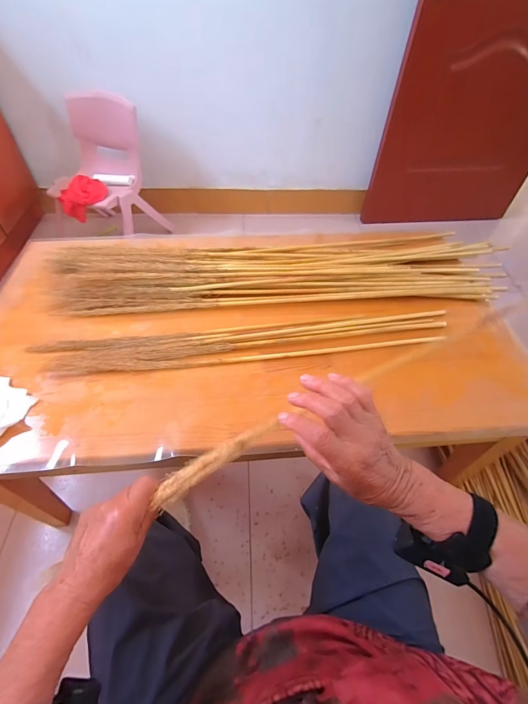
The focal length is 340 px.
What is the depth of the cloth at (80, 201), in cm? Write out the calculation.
Opposite edges: (98, 179), (67, 215)
Real size ≈ 17.3 cm
Apparent size = sqrt((98 - 67)^2 + (215 - 179)^2) = 48 px
Distance = focal length * real size / apparent size = 340 * 17.3 / 48 = 122.5 cm
